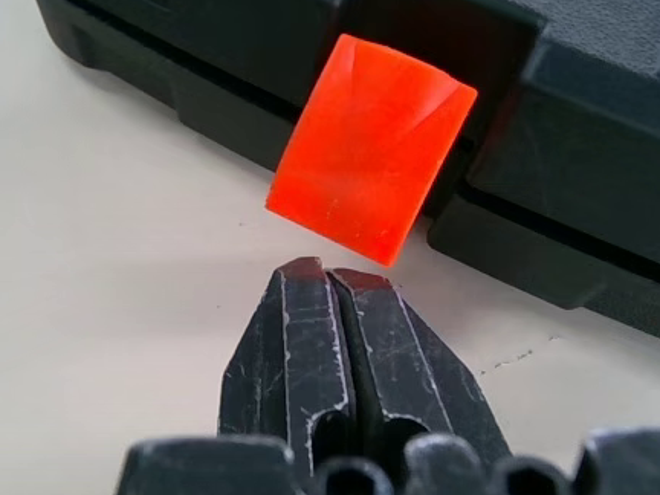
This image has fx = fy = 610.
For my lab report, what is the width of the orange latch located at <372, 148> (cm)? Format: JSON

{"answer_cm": 2.7}

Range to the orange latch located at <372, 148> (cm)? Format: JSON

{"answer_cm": 10.6}

